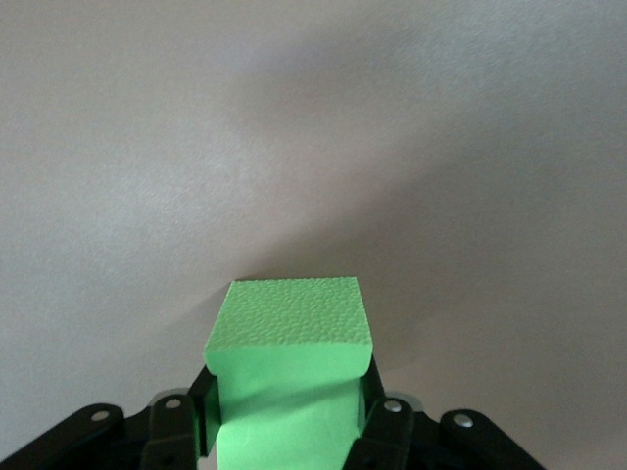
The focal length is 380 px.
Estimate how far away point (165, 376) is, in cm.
19.8
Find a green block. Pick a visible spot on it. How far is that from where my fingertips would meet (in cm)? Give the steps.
Where the fingertips would meet: at (292, 382), depth ≈ 16.4 cm
Green block: at (288, 352), depth ≈ 13.5 cm
Ahead = object depth - fingertip depth = 13.5 - 16.4 = -2.9 cm
Right of the fingertips ≈ 0.0 cm
Down from the fingertips ≈ -2.2 cm
Straight-line distance = √(ahead² + right² + down²) = √((-2.9)² + 0.0² + (-2.2)²) = 3.6 cm
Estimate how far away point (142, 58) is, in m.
0.159
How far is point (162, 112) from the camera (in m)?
0.165
